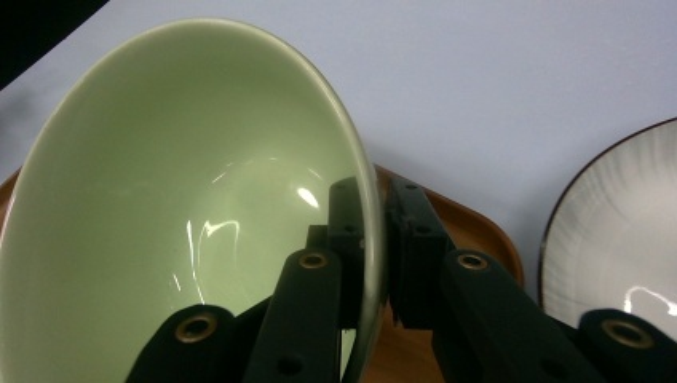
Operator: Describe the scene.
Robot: A black gripper holds the rim of a pale green bowl, which is tilted so its glossy inside shows. Behind it is a brown wooden-looking tray on a pale surface. At the right edge is part of a whitish dish with a dark rim.
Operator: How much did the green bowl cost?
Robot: The photo can't tell me what the bowl cost.
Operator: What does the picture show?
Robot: A black robotic gripper grasps a light green bowl by its rim over a brown tray, with a white dark-rimmed dish to the right.
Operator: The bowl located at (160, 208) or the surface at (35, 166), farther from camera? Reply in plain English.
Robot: My answer is the bowl located at (160, 208).
